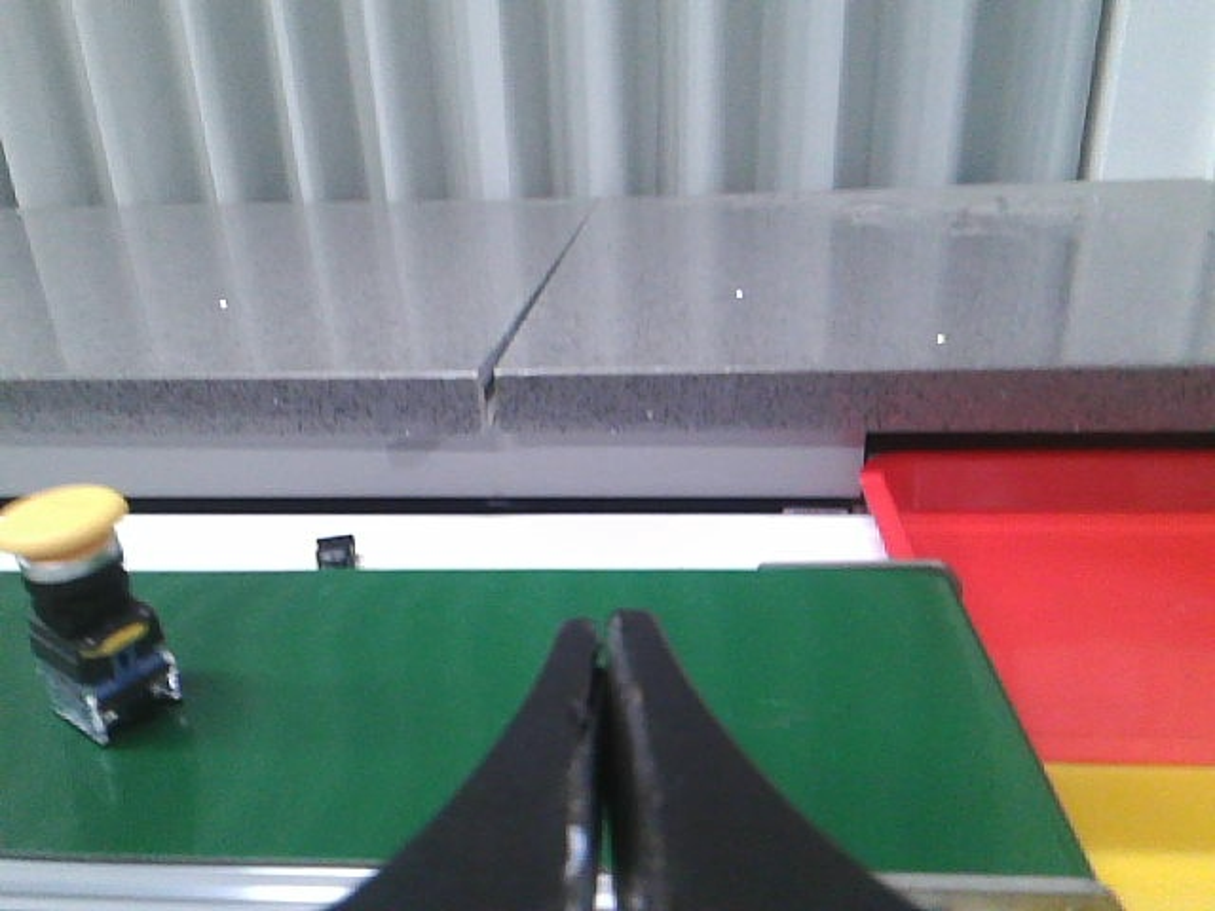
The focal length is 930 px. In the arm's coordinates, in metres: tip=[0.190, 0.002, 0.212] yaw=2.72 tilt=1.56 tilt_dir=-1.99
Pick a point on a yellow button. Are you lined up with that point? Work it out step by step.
Yellow button: pixel (61, 522)
Spot straight below the gripper: below the picture
Gap right in the picture ≈ -0.168 m
Gap up in the picture ≈ 0.150 m
Picture right, in the arm's axes = (cos(yaw), sin(yaw)) = (cos(2.72), sin(2.72)) = (-0.912, 0.409)
Picture up, in the arm's axes = (-sin(yaw), cos(yaw)) = (-0.409, -0.912)
Move = gap right * picture right + gap up * picture up = -0.168 * (-0.912, 0.409) + 0.150 * (-0.409, -0.912) = (0.092, -0.206) m
New position = tip + move = (0.190, 0.002) + (0.092, -0.206) = (0.282, -0.204) m
Length of the move = sqrt(0.092^2 + (-0.206)^2) = 0.226 m
Lined up (within 0.02 m)? 0.226 >= 0.02, so no
